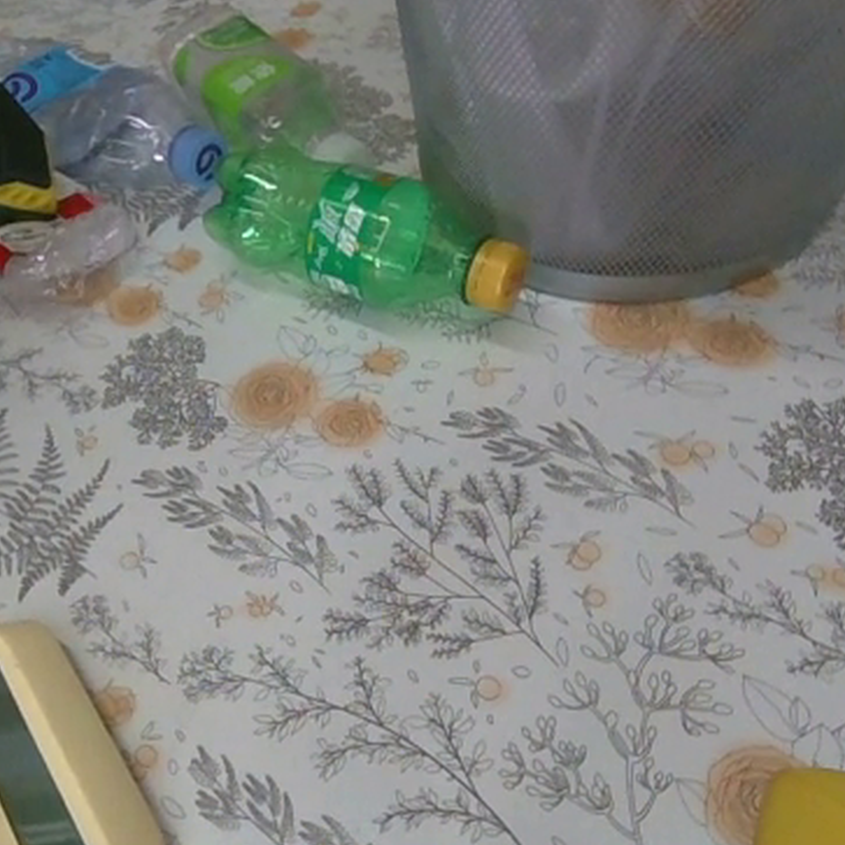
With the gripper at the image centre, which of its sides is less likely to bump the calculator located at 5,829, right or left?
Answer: right
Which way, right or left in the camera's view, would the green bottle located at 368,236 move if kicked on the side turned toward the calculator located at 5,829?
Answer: right
